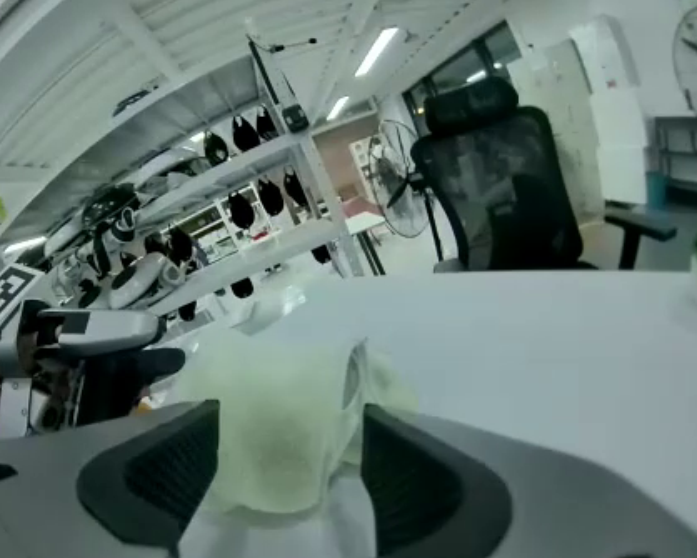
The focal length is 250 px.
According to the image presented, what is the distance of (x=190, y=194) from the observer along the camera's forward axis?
82.6cm

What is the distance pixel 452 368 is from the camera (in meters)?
0.236

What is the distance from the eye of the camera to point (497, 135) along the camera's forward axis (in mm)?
776

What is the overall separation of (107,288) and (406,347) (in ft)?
4.683

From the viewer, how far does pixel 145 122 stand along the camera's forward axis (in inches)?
30.27

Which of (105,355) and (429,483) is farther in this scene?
(105,355)

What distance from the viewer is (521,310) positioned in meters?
0.271

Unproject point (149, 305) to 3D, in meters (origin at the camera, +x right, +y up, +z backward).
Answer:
(-0.940, -0.129, -0.952)

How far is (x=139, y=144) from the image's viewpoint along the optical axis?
915 millimetres

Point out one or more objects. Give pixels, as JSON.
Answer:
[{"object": "towel", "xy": [277, 430]}]

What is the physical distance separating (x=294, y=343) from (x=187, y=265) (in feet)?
4.192

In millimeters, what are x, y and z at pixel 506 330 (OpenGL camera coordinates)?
(169, -53, -255)

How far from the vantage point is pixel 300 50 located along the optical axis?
7.478ft

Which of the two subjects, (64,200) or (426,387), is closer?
(426,387)

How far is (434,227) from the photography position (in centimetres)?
161.0

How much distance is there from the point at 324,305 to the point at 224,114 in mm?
1414

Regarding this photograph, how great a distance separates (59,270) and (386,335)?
138.2 centimetres

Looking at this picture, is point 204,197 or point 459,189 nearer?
point 459,189
